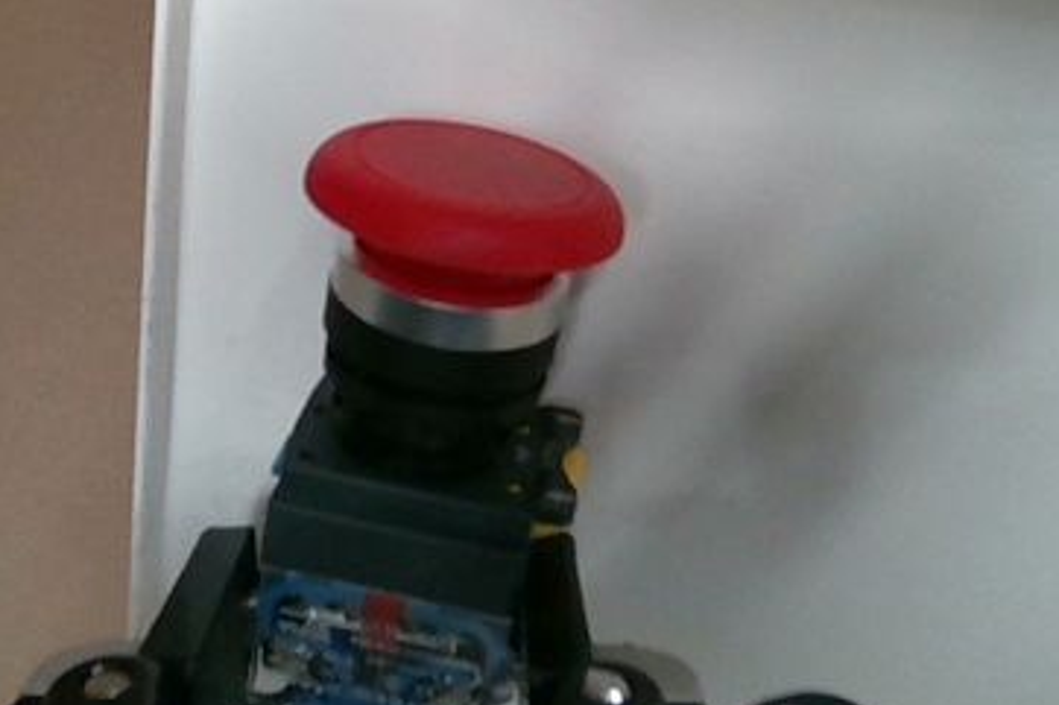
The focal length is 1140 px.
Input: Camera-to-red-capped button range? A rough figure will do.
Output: 130 mm
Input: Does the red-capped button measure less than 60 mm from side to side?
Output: yes
